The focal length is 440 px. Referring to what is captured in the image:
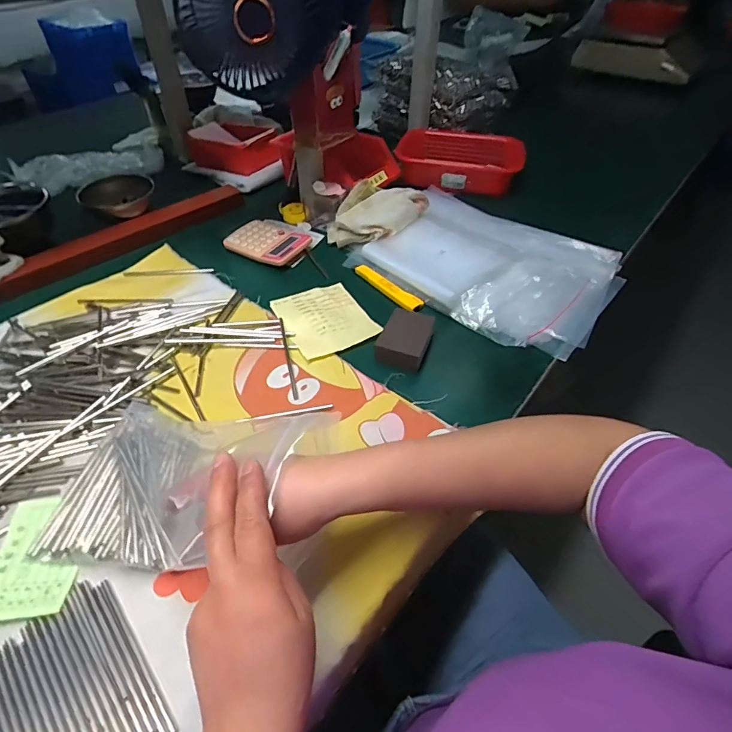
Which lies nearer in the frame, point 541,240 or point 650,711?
point 650,711

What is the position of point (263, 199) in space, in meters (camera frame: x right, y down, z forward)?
(-0.178, -0.290, 0.772)

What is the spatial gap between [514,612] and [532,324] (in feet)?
1.10

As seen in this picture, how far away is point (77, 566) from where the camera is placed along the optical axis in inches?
13.61

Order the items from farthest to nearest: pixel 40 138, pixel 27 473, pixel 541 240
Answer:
pixel 40 138 → pixel 541 240 → pixel 27 473

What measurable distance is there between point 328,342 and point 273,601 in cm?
31.3

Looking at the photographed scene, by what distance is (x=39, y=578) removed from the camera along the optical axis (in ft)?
1.11

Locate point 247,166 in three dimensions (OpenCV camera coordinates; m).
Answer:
(-0.198, -0.334, 0.745)

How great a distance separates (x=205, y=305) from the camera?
558 millimetres

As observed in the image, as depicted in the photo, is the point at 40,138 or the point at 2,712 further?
the point at 40,138

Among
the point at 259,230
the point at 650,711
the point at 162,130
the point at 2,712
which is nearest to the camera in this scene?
the point at 650,711

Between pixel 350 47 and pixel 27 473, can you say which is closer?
pixel 27 473

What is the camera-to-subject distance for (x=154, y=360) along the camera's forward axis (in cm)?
49.5

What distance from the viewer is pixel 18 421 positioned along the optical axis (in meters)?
0.44

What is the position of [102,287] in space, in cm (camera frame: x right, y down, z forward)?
(-34.8, -10.4, 58.6)

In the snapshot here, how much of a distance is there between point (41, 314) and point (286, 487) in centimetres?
44.6

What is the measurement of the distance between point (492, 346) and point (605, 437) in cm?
20.6

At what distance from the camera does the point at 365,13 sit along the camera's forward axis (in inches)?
20.34

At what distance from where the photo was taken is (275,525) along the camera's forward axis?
0.909 feet

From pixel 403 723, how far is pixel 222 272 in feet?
1.82

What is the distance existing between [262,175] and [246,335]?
37.3cm

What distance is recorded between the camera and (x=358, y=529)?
14.16 inches

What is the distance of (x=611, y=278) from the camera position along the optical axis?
0.57m
